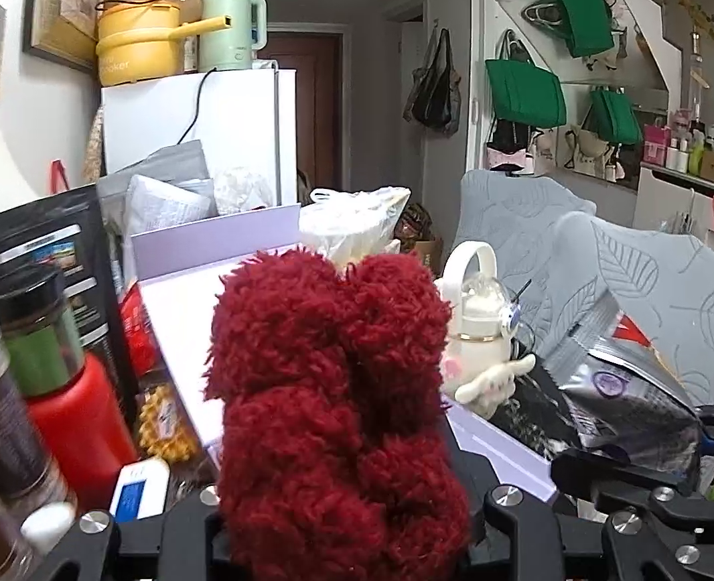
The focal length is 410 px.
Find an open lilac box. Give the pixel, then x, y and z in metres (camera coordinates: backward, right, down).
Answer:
[198, 340], at (-0.397, -0.162, 0.050)

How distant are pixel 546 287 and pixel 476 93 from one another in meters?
1.574

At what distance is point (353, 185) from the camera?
3925 mm

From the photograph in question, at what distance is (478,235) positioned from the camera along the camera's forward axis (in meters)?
1.041

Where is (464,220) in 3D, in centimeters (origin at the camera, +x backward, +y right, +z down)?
(-109.2, 29.4, -19.2)

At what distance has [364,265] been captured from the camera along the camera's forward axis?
8.6cm

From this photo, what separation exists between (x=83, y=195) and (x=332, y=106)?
150.67 inches

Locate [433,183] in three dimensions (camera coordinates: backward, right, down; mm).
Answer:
(-2530, 486, -680)

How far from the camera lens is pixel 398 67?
2.896 meters

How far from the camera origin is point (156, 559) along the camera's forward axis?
61 mm

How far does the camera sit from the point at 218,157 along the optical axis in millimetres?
976

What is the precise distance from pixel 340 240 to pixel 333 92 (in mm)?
3670

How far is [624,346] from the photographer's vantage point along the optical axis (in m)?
0.125

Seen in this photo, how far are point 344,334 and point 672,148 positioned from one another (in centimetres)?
191.8

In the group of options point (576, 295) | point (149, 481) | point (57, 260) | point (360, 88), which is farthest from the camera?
point (360, 88)

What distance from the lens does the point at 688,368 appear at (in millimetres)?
433

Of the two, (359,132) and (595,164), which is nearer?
(595,164)

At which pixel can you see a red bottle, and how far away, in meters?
[84,434], 0.239 meters

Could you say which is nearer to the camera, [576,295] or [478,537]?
[478,537]
